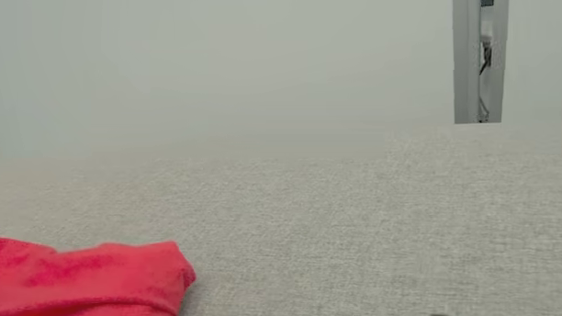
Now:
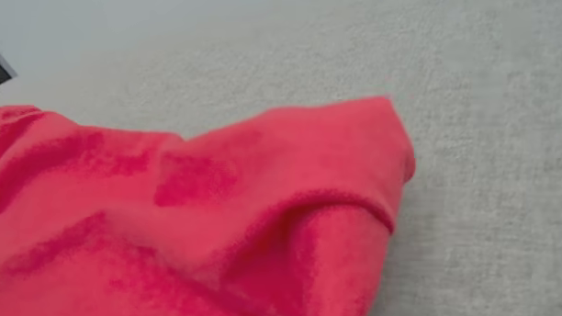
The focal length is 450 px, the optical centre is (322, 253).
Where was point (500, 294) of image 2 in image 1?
out of view
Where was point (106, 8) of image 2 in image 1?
[83, 114]
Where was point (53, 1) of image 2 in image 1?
[34, 101]
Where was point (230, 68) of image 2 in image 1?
[195, 190]
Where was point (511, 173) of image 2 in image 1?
[372, 283]
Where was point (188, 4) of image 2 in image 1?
[159, 120]
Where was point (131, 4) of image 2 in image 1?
[107, 113]
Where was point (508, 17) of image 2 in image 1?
[390, 180]
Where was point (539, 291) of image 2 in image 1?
out of view
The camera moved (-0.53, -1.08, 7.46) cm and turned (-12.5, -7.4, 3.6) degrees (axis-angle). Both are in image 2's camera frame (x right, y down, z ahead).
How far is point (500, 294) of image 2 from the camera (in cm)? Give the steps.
In image 1: out of view, so can't triangulate
Depth ≈ 10.8 cm
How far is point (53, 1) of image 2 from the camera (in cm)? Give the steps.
In image 1: (34, 101)
Lens distortion: too large to triangulate
Depth ≈ 68.5 cm
